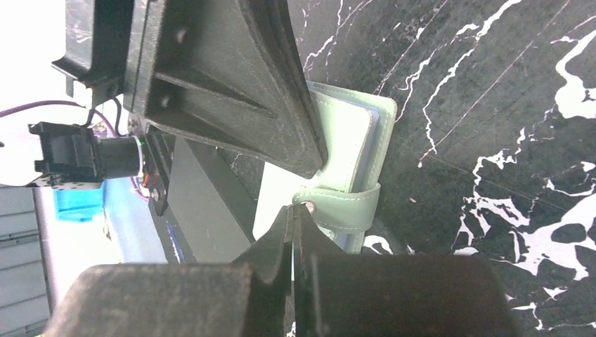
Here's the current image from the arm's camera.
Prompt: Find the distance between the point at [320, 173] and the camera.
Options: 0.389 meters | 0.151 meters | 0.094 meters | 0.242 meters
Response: 0.151 meters

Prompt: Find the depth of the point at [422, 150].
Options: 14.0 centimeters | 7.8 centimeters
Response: 14.0 centimeters

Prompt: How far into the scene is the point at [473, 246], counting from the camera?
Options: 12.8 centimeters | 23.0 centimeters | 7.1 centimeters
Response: 12.8 centimeters

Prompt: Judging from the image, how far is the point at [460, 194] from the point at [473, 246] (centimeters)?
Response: 2.3 centimeters.

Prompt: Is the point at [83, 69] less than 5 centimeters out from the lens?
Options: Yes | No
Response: No

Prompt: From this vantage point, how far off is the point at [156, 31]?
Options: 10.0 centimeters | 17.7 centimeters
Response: 10.0 centimeters

